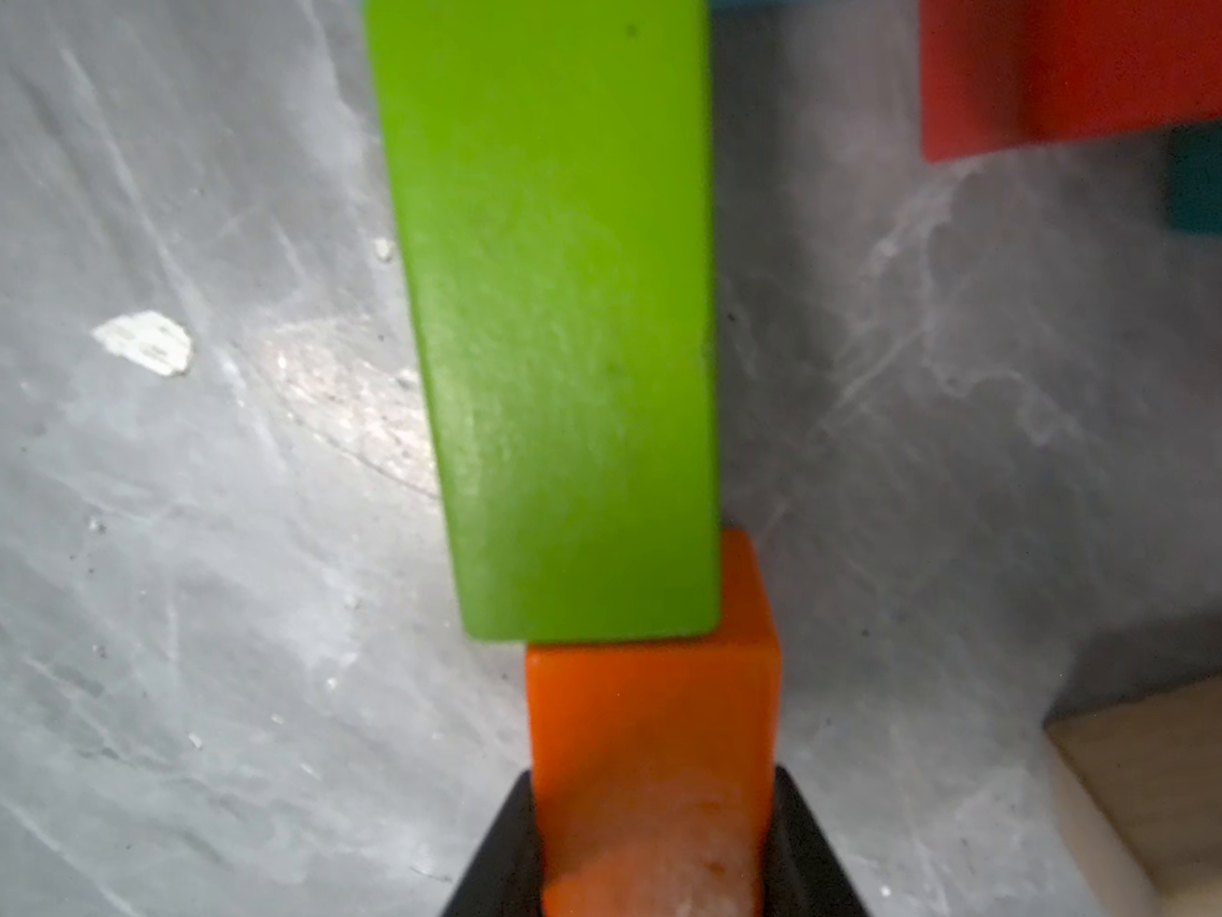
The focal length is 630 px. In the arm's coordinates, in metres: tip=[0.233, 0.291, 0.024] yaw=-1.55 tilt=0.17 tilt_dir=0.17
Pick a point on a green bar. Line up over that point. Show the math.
Green bar: pixel (597, 497)
Spot straight below the gripper: (626, 808)
Gap right in the image ≈ -0.003 m
Gap up in the image ≈ 0.052 m
Image right, in the arm's axes = (cos(yaw), sin(yaw)) = (cos(-1.55), sin(-1.55)) = (0.021, -1.000)
Image up, in the arm's axes = (-sin(yaw), cos(yaw)) = (1.000, 0.021)
Move = gap right · image right + gap up · image up = -0.003 · (0.021, -1.000) + 0.052 · (1.000, 0.021) = (0.052, 0.004) m
New position = tip + move = (0.233, 0.291) + (0.052, 0.004) = (0.285, 0.295) m
Length of the move = √(0.052² + 0.004²) = 0.052 m
Lined up to begin with (within 0.02 m)? 0.052 ≥ 0.02, so no
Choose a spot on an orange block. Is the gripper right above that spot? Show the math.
Orange block: pixel (653, 719)
Spot straight below the gripper: (626, 808)
Gap right in the image ≈ 0.004 m
Gap up in the image ≈ 0.026 m
Image right, in the arm's axes = (cos(yaw), sin(yaw)) = (cos(-1.55), sin(-1.55)) = (0.021, -1.000)
Image up, in the arm's axes = (-sin(yaw), cos(yaw)) = (1.000, 0.021)
Move = gap right · image right + gap up · image up = 0.004 · (0.021, -1.000) + 0.026 · (1.000, 0.021) = (0.026, -0.003) m
New position = tip + move = (0.233, 0.291) + (0.026, -0.003) = (0.259, 0.288) m
Length of the move = √(0.026² + (-0.003)²) = 0.026 m
Lined up (within 0.02 m)? 0.026 ≥ 0.02, so no
